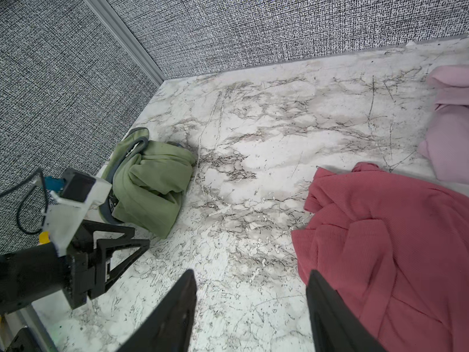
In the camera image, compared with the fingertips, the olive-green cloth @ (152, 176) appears higher.
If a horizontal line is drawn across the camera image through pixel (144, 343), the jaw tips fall above it.
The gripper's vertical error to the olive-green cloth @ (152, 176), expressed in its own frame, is 3.5 inches down.
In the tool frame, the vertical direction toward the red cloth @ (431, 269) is down.
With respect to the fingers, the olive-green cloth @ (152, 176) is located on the left.
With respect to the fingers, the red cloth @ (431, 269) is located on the right.
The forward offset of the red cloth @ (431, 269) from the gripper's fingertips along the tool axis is 2.5 inches.
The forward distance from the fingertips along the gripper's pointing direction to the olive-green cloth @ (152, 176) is 10.3 inches.
